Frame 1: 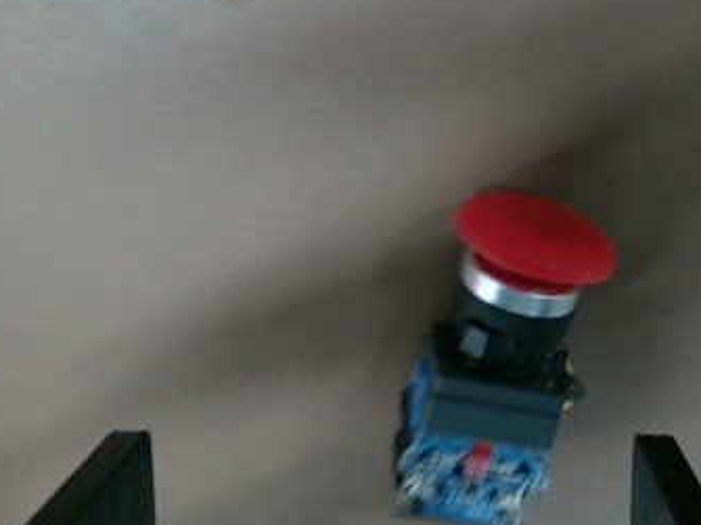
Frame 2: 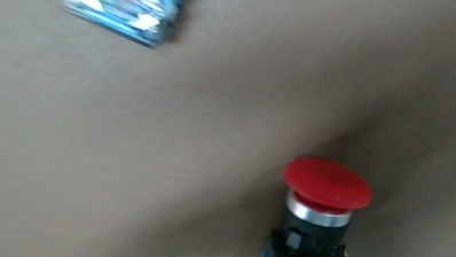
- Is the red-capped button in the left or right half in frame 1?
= right
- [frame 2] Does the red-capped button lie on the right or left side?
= right
